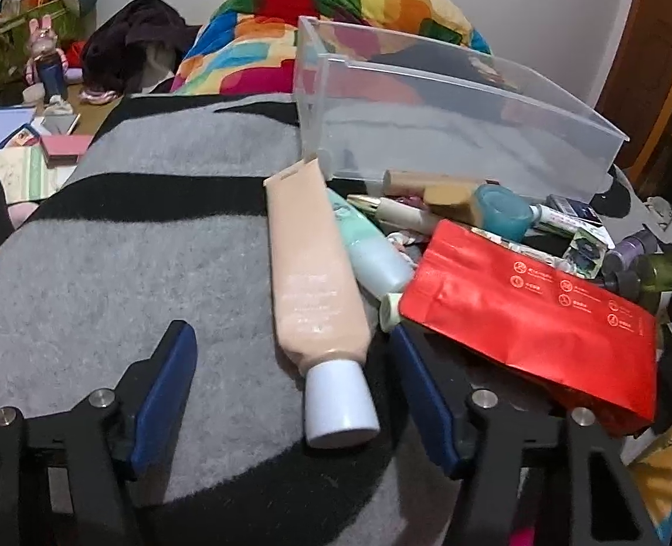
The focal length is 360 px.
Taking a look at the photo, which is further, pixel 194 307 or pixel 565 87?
pixel 565 87

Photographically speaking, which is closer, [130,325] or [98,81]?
[130,325]

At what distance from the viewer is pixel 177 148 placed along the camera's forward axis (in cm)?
20.1

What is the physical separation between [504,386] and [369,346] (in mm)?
57

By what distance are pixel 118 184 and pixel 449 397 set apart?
0.187 meters

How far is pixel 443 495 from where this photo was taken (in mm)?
96

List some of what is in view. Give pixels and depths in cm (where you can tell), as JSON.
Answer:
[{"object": "clear plastic bin", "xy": [441, 126]}, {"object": "mint tube", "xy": [368, 247], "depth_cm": 15.4}, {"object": "white cap", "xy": [340, 407], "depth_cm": 9.7}, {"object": "red pouch", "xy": [529, 320], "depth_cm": 12.4}]

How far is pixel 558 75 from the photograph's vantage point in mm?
1745

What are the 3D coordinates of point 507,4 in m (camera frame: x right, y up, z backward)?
(0.995, 1.394, -1.387)

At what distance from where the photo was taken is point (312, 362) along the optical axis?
11.3 centimetres

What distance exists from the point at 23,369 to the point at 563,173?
330 millimetres

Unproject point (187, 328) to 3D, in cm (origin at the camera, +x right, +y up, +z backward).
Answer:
(-4.6, -1.8, -10.6)

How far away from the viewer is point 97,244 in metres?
0.138

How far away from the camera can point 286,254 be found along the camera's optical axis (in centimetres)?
14.3

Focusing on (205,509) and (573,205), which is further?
(573,205)

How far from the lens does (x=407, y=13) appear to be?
744 millimetres

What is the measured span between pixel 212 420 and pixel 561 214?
0.230m

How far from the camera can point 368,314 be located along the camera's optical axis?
5.63 inches
